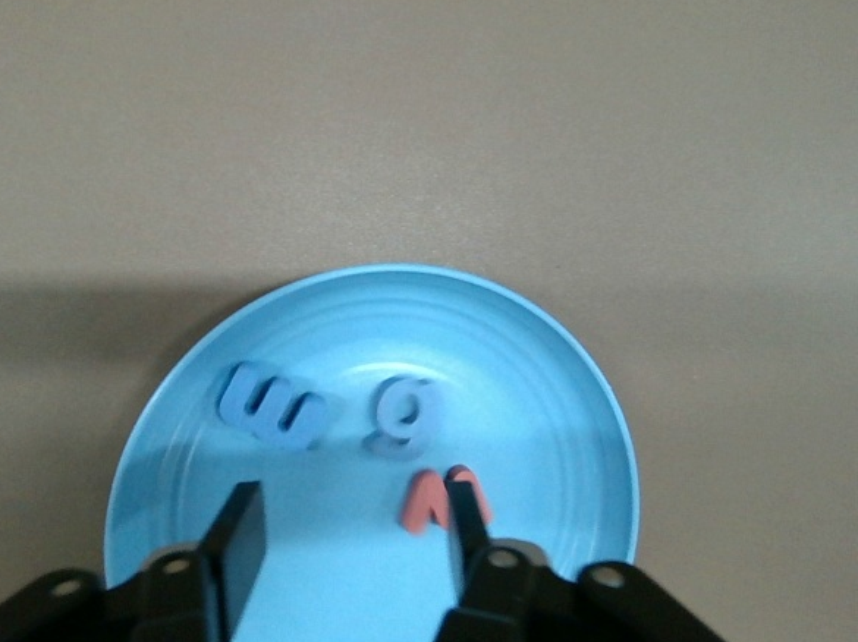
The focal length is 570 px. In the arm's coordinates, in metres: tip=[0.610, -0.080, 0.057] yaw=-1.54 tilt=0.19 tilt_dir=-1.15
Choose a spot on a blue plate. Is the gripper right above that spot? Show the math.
Blue plate: at (530, 411)
Going straight down, the gripper lands at: (336, 448)
Error right in the image: about 0.079 m
Error up in the image: about 0.011 m
Image right, in the arm's axes = (cos(yaw), sin(yaw)) = (cos(-1.54), sin(-1.54)) = (0.031, -1.000)
Image up, in the arm's axes = (-sin(yaw), cos(yaw)) = (1.000, 0.031)
Move = error right * image right + error up * image up = 0.079 * (0.031, -1.000) + 0.011 * (1.000, 0.031) = (0.013, -0.079) m
Target = tip + move = (0.610, -0.080) + (0.013, -0.079) = (0.623, -0.159) m
Distance to move = sqrt(0.013^2 + (-0.079)^2) = 0.080 m
Lined up (within 0.02 m)? 0.080 >= 0.02, so no
